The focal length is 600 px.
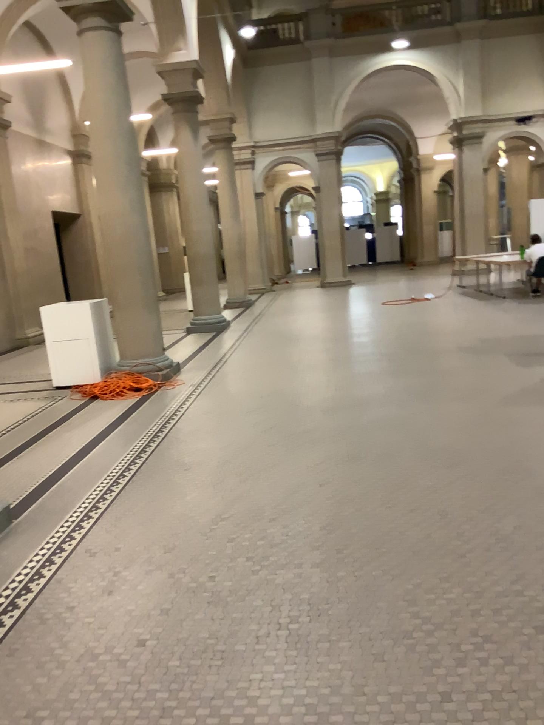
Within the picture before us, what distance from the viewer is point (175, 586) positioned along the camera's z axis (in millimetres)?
2689

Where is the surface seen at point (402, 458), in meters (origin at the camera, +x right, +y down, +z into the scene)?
(0.86, 0.68, 3.94)

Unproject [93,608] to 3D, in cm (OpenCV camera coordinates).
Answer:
(-76, 109, 257)

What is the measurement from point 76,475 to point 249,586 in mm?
1955

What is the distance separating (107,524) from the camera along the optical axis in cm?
336

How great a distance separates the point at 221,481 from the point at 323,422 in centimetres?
128

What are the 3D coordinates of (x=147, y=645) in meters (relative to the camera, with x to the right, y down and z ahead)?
(-0.47, 1.12, 2.31)

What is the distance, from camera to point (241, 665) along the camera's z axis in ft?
7.06

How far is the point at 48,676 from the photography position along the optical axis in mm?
2188

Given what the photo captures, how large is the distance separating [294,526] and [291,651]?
37.9 inches

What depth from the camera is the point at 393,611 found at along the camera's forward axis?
2.37 meters

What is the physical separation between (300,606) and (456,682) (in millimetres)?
689

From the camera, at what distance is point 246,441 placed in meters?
4.54

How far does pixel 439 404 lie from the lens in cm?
500

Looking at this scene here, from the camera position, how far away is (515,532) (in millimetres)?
2883

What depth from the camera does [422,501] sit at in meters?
3.31

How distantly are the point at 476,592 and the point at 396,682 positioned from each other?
2.03 ft
